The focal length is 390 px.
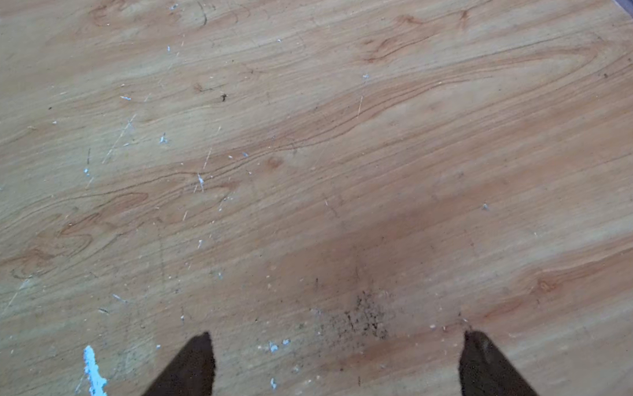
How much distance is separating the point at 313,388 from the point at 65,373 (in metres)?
0.127

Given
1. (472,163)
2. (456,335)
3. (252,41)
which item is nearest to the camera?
(456,335)

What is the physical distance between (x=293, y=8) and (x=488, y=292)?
0.227 meters

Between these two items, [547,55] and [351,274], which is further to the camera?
[547,55]

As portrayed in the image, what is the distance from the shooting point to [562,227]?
20.4 centimetres

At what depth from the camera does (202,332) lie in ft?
0.707

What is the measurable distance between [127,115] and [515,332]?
0.266 meters

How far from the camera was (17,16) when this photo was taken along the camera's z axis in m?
0.328

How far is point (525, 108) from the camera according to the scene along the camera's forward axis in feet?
0.753

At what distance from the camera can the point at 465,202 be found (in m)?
0.216

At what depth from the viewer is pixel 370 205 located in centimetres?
22.4

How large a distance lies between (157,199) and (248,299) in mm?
84

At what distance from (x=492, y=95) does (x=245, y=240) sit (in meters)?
0.173

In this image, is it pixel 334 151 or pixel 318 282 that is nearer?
pixel 318 282

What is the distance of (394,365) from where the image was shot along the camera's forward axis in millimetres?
196

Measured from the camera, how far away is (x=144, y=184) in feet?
0.824

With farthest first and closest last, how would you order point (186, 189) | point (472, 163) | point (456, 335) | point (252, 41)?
point (252, 41)
point (186, 189)
point (472, 163)
point (456, 335)

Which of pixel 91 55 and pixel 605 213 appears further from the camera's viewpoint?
pixel 91 55

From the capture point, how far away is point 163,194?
0.247 meters

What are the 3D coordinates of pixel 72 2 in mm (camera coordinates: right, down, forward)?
(-210, -159, 325)

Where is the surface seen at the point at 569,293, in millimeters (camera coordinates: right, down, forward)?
(125, 43, 194)

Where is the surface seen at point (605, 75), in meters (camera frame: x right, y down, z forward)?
(0.184, -0.073, 0.229)

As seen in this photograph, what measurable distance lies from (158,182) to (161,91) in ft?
0.223
